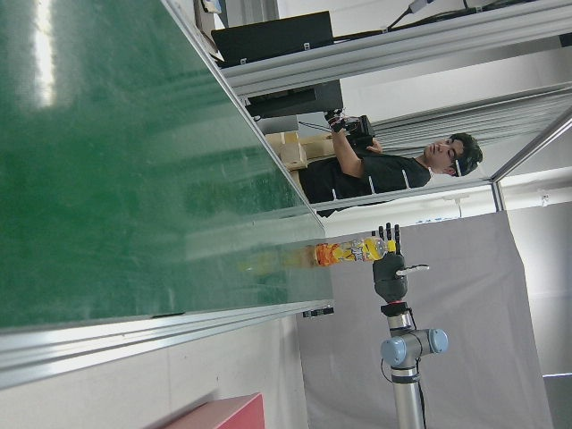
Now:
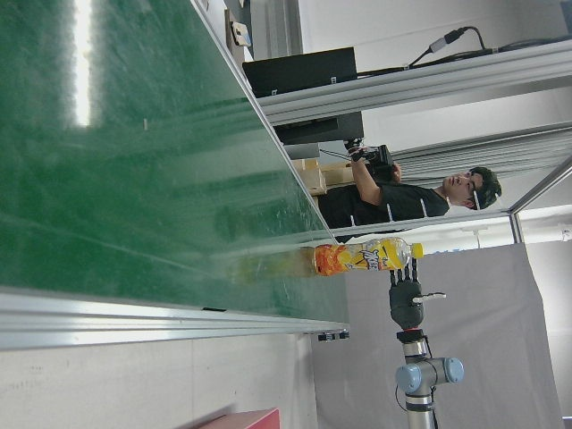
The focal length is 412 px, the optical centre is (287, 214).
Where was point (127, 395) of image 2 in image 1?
[93, 397]
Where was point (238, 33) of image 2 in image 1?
[207, 0]
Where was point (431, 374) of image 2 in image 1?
[416, 346]
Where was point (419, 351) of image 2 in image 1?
[404, 324]
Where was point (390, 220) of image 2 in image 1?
[372, 192]
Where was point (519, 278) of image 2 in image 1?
[501, 246]
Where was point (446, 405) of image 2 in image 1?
[431, 374]
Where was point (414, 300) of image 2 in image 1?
[397, 273]
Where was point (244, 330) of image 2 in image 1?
[209, 331]
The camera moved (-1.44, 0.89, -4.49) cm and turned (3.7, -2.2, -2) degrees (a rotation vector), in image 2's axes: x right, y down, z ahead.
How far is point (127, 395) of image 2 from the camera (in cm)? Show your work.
In image 1: (93, 397)
Lens distortion: small
Corrected for the turn = (93, 397) rotated by (-3.7, 2.2, 2) degrees = (100, 419)
Parallax in x = 100 - 127 = -27 px
Pixels from centre = 100 - 287 = -187 px
Depth = (focal length * move right - pixels from centre * move ahead) / parallax = (412 * (-1.44) - (-187) * (-4.49)) / (-27) = (-593.28 - 839.63) / (-27) = -1432.91 / (-27) = 53.1 cm
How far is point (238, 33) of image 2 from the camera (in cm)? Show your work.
In image 1: (207, 0)
Lens distortion: small
Corrected for the turn = (207, 0) rotated by (-3.7, 2.2, 2) degrees = (232, 32)
Parallax in x = 232 - 238 = -6 px, too small to triangulate
Depth ~ 144.6 cm
